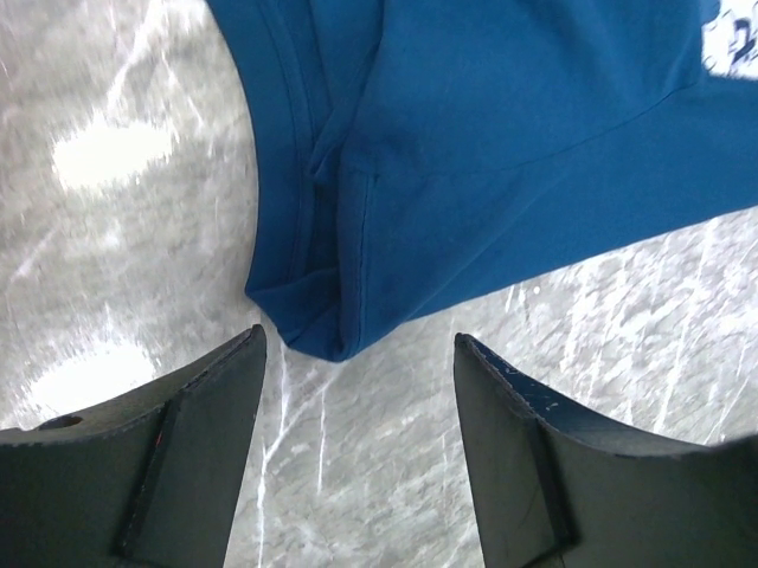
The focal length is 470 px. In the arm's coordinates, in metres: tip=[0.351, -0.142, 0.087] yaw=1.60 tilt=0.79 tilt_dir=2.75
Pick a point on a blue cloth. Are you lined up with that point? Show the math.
Blue cloth: pixel (456, 148)
Going straight down, the gripper lands at: (310, 302)
Offset right in the picture ~ 0.071 m
Offset up in the picture ~ 0.070 m
Picture right, in the arm's axes = (cos(yaw), sin(yaw)) = (cos(1.60), sin(1.60)) = (-0.029, 1.000)
Picture up, in the arm's axes = (-sin(yaw), cos(yaw)) = (-1.000, -0.029)
Move = offset right * picture right + offset up * picture up = 0.071 * (-0.029, 1.000) + 0.070 * (-1.000, -0.029) = (-0.072, 0.069) m
Goal = tip + move = (0.351, -0.142) + (-0.072, 0.069) = (0.279, -0.073) m
Distance to move = sqrt((-0.072)**2 + 0.069**2) = 0.100 m
Lined up (within 0.02 m)? 0.100 >= 0.02, so no
